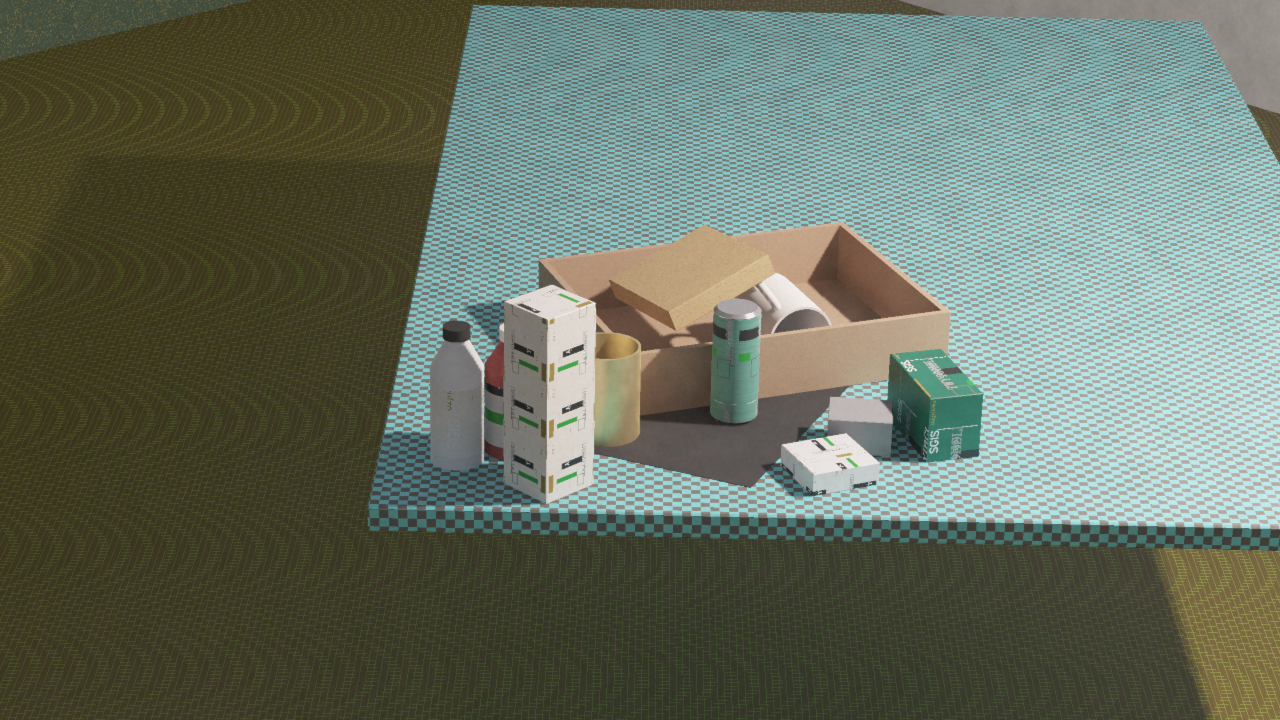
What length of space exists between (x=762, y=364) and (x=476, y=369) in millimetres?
371

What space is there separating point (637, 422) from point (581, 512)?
18.9 centimetres

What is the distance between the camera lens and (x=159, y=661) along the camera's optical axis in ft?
13.347

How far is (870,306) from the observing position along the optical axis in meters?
3.556

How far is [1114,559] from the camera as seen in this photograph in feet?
14.448

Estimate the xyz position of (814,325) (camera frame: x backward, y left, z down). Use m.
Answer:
(-3.418, -0.205, -0.040)

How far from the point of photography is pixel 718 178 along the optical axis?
3969 mm

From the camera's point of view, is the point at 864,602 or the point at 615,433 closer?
the point at 615,433

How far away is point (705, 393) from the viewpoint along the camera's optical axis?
10.787ft

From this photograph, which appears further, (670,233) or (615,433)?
(670,233)

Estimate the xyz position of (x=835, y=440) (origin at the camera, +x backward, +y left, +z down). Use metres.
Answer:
(-3.160, -0.212, 0.087)

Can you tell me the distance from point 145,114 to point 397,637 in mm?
2314

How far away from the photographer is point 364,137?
238.11 inches

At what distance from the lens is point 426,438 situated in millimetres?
3205

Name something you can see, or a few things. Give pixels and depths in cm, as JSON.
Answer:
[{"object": "bottle", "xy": [457, 401], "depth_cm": 310.1}, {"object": "can", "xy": [735, 361], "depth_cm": 321.4}]

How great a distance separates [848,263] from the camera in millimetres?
3601

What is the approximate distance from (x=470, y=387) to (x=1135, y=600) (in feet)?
5.021
